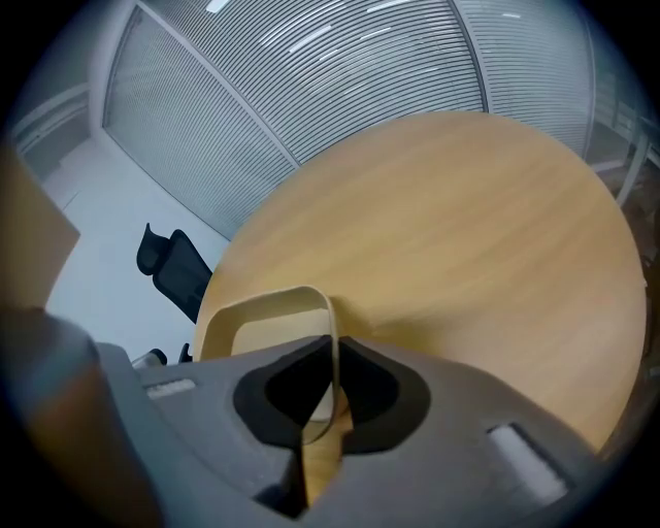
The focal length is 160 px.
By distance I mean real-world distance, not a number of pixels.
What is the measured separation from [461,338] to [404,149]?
17.17 inches

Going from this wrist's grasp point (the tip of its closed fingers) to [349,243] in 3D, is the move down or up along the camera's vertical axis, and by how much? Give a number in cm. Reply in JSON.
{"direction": "up", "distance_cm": 8.3}

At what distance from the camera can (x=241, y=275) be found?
40.4 centimetres

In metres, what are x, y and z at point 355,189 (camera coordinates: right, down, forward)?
(0.053, -0.168, 0.337)

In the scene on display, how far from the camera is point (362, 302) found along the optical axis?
180 millimetres

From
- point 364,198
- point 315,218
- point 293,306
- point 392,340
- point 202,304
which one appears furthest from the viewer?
point 202,304

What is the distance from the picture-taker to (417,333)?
0.130 metres

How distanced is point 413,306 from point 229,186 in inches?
55.85

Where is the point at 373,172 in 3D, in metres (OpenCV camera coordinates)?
(0.101, -0.217, 0.339)

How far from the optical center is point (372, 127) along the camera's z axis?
26.20 inches

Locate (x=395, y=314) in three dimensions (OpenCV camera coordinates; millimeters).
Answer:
(66, 54, 152)

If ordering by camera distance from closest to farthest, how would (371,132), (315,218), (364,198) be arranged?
(364,198)
(315,218)
(371,132)

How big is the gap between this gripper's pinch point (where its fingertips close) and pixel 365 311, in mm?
79

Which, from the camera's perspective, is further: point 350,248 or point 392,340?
point 350,248

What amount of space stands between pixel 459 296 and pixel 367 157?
45.4cm

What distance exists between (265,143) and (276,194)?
0.425 meters

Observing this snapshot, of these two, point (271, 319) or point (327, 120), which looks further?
point (327, 120)

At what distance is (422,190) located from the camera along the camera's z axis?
224 mm

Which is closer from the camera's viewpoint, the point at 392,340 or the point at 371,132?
the point at 392,340

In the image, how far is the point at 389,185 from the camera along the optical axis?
0.278m

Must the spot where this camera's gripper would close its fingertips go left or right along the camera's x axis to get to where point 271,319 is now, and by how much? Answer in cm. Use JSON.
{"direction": "left", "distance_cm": 6.7}

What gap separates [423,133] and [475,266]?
17.81 inches

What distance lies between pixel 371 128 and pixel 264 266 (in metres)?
0.856

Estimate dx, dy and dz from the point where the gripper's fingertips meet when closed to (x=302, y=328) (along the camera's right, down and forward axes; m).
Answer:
(-0.024, 0.017, 0.051)

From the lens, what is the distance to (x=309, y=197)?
45.4cm

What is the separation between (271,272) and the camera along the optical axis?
0.326 m

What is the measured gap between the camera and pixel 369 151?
1.442ft
